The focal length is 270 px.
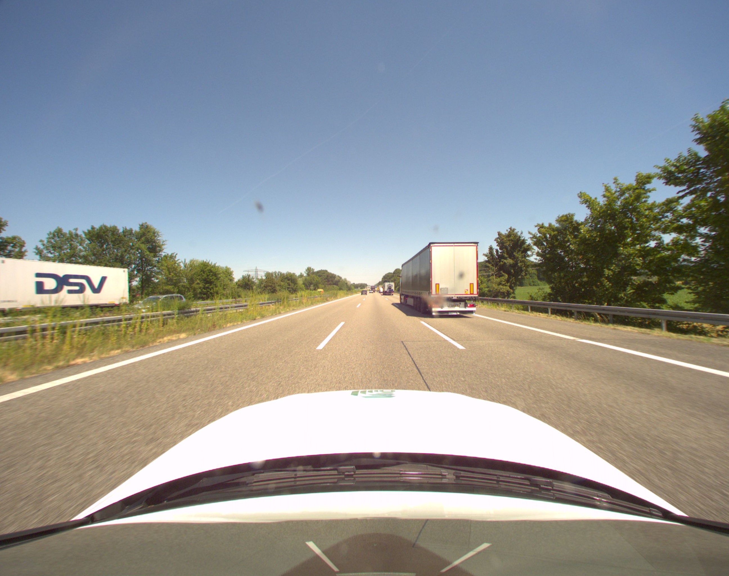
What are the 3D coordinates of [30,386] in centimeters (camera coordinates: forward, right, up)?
(448, -557, -161)

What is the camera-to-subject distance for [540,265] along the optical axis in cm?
2080

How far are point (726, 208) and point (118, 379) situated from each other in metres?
18.9

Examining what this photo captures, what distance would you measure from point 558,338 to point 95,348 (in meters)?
13.0

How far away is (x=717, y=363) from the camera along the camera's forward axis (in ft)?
18.0

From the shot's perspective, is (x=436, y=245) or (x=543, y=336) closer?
(x=543, y=336)

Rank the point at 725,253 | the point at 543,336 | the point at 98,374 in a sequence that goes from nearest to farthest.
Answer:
the point at 98,374 → the point at 543,336 → the point at 725,253

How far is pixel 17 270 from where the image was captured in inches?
623

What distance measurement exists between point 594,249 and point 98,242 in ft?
155

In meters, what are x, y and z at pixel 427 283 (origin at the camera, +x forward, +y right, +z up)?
(15.46, 3.26, 0.17)

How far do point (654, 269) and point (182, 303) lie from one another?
23.1 m

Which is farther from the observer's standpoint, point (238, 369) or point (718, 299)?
point (718, 299)

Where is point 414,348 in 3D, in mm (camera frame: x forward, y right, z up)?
(7184, 1191, -1615)

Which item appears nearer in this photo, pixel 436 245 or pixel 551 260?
pixel 436 245

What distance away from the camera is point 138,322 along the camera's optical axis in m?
9.01

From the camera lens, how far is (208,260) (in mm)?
51742

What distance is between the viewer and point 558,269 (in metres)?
18.8

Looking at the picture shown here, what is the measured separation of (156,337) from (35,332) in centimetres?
260

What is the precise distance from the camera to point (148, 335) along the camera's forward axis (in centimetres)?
838

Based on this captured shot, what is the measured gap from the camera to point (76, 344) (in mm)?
6737

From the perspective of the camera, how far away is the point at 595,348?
6965 millimetres

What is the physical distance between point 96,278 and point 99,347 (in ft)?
58.5

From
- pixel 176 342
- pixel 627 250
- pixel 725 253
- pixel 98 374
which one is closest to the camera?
pixel 98 374
